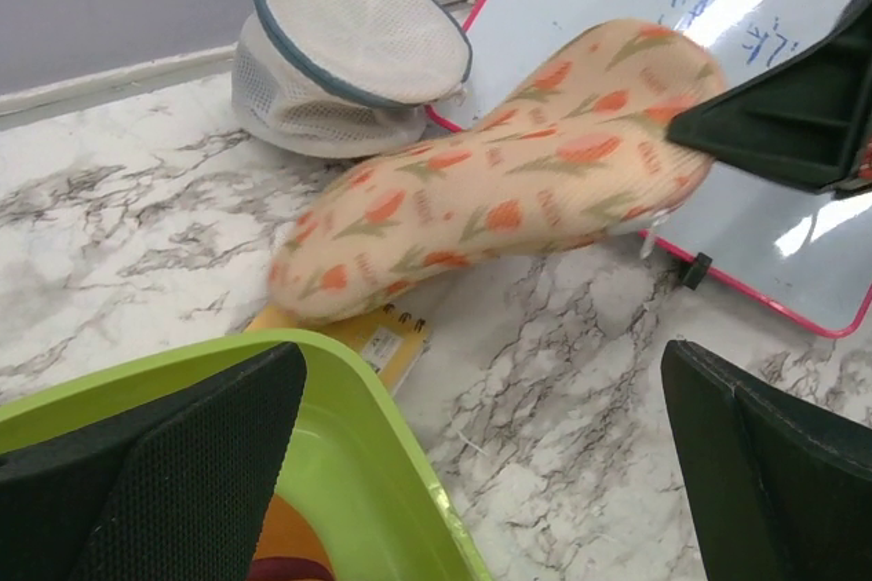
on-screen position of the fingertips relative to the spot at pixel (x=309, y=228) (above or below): below
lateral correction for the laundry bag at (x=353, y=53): left by 4.0 inches
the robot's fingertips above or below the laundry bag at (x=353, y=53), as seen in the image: below
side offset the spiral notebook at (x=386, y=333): left by 3.1 inches
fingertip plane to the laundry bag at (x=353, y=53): 12.5 inches
